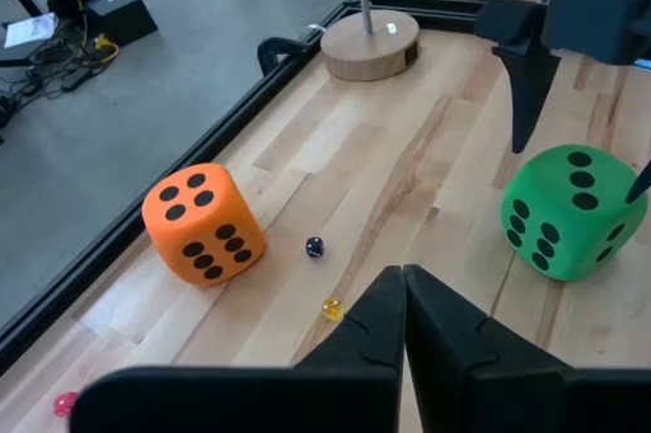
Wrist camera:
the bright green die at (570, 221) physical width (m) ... 0.102
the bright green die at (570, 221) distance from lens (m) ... 0.285
